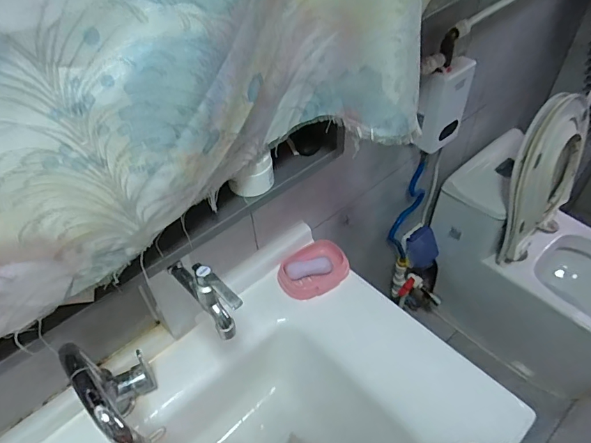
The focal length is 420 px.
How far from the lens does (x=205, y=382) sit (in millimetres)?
724

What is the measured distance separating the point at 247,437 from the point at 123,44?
68.5cm

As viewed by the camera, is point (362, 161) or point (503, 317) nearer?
point (362, 161)

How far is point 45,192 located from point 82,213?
0.106ft

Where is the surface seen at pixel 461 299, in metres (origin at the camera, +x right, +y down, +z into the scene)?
(0.557, 0.261, 1.437)

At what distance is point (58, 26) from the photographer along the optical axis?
0.894 ft

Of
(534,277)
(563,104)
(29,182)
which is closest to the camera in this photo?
(29,182)

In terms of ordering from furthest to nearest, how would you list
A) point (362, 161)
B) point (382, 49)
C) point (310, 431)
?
point (362, 161)
point (310, 431)
point (382, 49)

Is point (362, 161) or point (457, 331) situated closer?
point (362, 161)

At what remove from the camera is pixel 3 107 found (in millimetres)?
275

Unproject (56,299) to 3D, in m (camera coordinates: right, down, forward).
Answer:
(-0.213, 0.069, 0.370)

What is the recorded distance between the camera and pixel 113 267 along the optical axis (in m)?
0.393

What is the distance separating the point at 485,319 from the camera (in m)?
1.409

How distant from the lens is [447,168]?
3.998 feet

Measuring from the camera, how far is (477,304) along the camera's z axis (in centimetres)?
140.1

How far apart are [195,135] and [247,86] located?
0.240 ft

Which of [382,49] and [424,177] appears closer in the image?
[382,49]

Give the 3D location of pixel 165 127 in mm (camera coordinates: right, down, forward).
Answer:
(-106, -77, 341)

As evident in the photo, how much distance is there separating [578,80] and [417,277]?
91.0cm

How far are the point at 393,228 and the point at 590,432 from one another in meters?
1.011

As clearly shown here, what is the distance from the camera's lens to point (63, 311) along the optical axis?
424 millimetres

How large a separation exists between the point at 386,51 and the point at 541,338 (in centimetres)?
122.9

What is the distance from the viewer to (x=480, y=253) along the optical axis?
1270 mm
